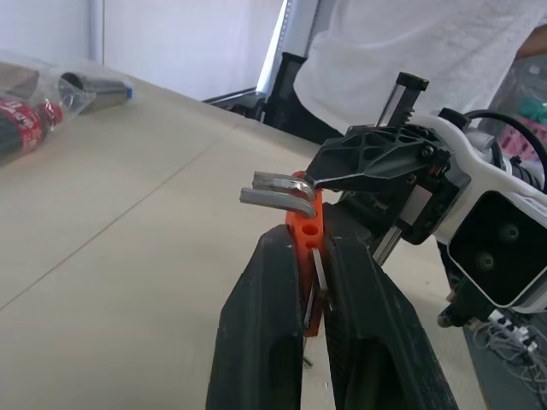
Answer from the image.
* **viewer distance to the loose hex key @ 318,278 (millimetres):** 73
* **the spot at pixel 44,117 vs the spot at pixel 85,93 farther:** spot at pixel 85,93
* **estimated depth of the spot at pixel 297,253 (millimetres):** 81
* **real distance the loose hex key @ 318,278 to the spot at pixel 44,117 (millimetres):** 475
* **the spot at pixel 467,82 camera range (millimetres):** 592
